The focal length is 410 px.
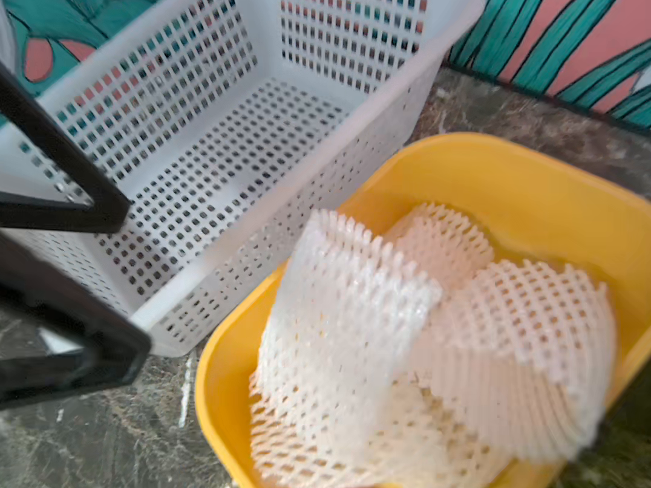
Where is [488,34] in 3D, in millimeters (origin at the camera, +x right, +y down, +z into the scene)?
(142, -175, 431)

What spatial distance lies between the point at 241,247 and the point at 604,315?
17.5cm

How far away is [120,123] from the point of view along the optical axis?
370 millimetres

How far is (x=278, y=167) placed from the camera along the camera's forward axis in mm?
389

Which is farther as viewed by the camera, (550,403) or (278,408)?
(278,408)

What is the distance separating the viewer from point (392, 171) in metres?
0.29

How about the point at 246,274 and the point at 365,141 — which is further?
the point at 365,141

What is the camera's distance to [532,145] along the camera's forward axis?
365 mm

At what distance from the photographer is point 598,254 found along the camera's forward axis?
0.25 m

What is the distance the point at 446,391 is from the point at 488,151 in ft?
0.49

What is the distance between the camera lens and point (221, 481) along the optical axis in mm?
244

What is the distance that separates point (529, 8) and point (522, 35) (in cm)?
2.0

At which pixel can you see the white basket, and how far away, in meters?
(241, 130), 0.425 meters

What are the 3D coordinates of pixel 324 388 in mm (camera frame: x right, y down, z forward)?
(-1, 66, 196)

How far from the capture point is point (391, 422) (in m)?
0.20

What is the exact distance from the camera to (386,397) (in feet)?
0.62

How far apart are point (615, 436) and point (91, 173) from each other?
0.961ft

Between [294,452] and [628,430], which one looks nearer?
[294,452]
